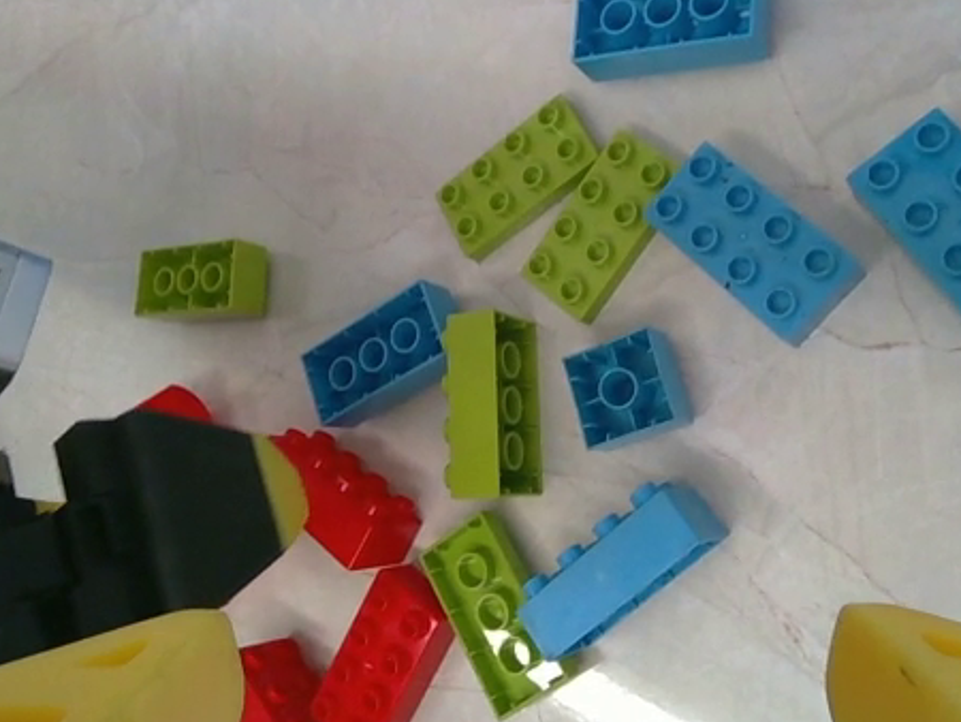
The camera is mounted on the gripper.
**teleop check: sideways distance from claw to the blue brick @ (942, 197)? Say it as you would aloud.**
right twelve centimetres

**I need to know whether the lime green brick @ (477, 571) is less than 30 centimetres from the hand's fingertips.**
yes

